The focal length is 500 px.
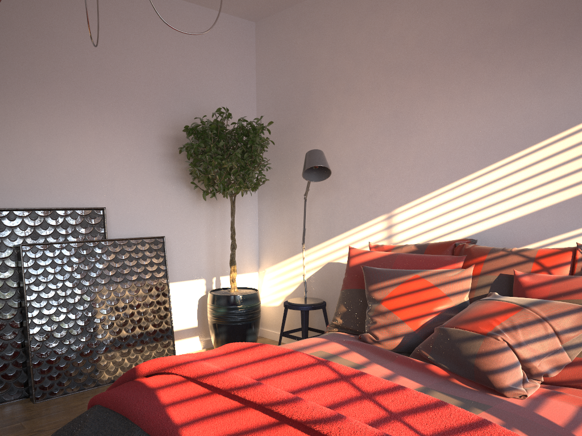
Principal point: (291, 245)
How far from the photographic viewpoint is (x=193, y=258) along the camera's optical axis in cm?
428

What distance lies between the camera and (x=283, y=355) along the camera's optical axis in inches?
81.8

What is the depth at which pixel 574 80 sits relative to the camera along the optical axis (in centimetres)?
270

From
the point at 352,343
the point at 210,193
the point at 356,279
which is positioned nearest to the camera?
the point at 352,343

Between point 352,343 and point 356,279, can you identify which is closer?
point 352,343

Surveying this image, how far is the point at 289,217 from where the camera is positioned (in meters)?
4.42

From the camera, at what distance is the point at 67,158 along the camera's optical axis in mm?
3538

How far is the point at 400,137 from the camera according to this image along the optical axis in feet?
11.6

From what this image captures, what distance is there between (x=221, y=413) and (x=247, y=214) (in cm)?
305

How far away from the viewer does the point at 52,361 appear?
3289 millimetres

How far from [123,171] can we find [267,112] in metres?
1.44

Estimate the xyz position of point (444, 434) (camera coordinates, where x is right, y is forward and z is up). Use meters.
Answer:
(0.44, 1.46, -0.55)

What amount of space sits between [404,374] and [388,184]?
182 cm

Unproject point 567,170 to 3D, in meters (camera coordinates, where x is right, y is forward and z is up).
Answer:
(1.51, 2.75, 0.41)

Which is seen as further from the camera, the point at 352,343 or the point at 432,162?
the point at 432,162

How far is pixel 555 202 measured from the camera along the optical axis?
2810 mm

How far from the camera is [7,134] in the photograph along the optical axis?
10.7ft

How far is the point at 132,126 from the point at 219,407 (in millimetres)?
2728

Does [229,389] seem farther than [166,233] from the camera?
No

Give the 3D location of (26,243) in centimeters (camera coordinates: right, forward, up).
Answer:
(-174, 330, 2)

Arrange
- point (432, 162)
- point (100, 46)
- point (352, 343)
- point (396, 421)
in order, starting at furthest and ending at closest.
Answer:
point (100, 46) → point (432, 162) → point (352, 343) → point (396, 421)

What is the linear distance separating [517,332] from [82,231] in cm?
286

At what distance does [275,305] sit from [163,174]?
5.06ft
